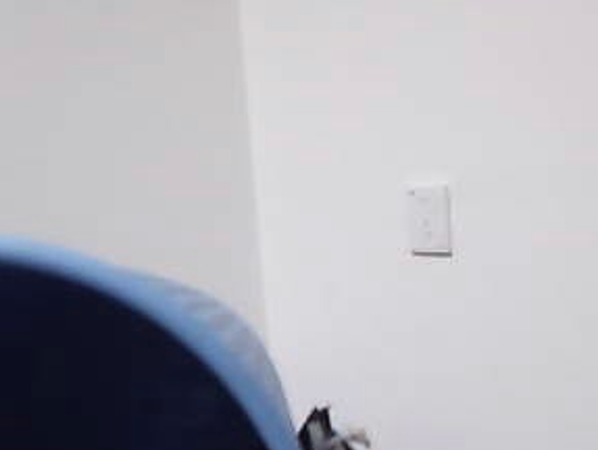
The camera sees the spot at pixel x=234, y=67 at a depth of 1.31 meters.
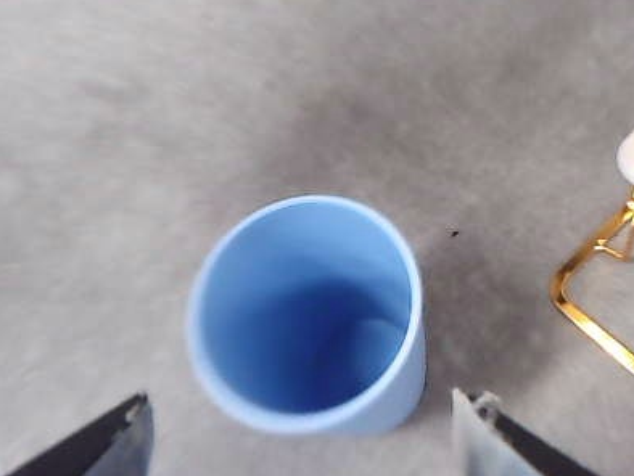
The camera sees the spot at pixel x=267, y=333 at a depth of 0.30 meters.
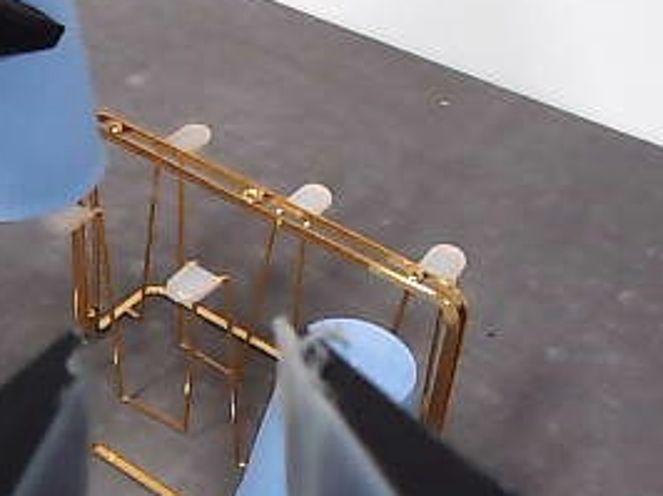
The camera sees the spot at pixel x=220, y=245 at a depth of 0.76 meters.
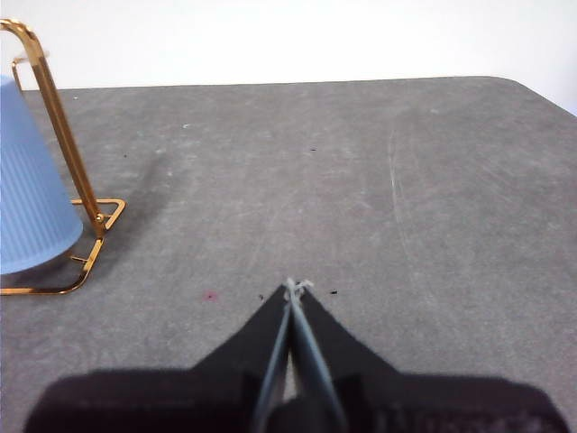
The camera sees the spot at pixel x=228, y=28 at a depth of 0.67 meters.
